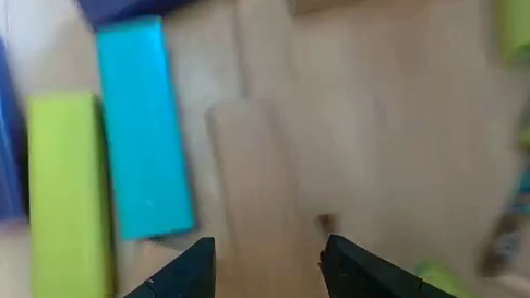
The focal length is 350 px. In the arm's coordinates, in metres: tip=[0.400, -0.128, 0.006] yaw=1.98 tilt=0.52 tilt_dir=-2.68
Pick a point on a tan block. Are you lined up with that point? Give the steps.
Tan block: at (252, 193)
Spot straight below the gripper: (272, 252)
Offset right in the picture ≈ -0.007 m
Offset up in the picture ≈ 0.022 m
Picture right, in the arm's axes = (cos(yaw), sin(yaw)) = (cos(1.98), sin(1.98)) = (-0.398, 0.917)
Picture up, in the arm's axes = (-sin(yaw), cos(yaw)) = (-0.917, -0.398)
Move = offset right × picture right + offset up × picture up = -0.007 × (-0.398, 0.917) + 0.022 × (-0.917, -0.398) = (-0.017, -0.015) m
New position = tip + move = (0.400, -0.128) + (-0.017, -0.015) = (0.383, -0.143) m
Length of the move = √((-0.017)² + (-0.015)²) = 0.023 m
Lined up (within 0.02 m)? 0.023 ≥ 0.02, so no
